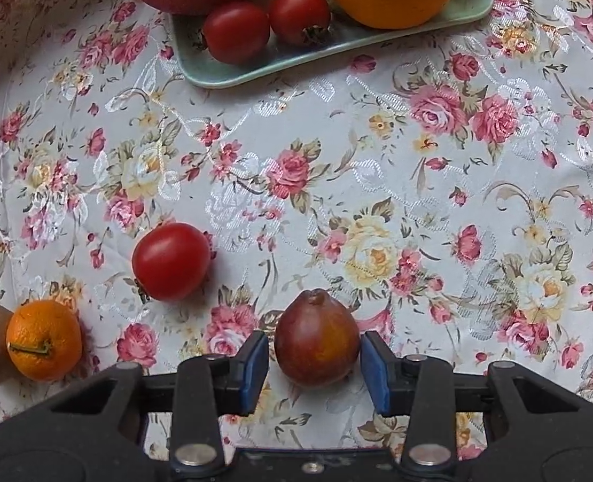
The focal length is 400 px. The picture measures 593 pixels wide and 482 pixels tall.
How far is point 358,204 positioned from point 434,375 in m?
0.108

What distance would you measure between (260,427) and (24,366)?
12.2 cm

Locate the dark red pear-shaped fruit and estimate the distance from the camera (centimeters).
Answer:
(317, 346), 14.7 centimeters

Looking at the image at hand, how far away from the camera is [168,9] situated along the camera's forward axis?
6.94 inches

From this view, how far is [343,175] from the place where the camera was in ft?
0.603

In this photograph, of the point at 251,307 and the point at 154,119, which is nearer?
the point at 251,307

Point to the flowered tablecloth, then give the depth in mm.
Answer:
(465, 159), 176 mm

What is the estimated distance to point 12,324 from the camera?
0.161 m

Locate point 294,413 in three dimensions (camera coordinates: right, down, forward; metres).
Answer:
(-0.002, 0.080, 0.173)

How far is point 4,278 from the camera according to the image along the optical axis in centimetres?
20.4

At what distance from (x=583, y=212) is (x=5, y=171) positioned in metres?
0.344

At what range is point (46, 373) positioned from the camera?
0.536ft

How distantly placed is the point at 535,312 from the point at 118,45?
11.08 inches

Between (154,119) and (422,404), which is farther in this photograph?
(154,119)

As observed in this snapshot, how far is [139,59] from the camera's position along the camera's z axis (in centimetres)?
21.0

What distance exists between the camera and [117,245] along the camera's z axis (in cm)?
19.5

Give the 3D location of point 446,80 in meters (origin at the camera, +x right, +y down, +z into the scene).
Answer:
(0.076, -0.082, 0.182)

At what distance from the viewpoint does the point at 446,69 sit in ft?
0.595

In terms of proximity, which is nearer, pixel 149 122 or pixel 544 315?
pixel 544 315
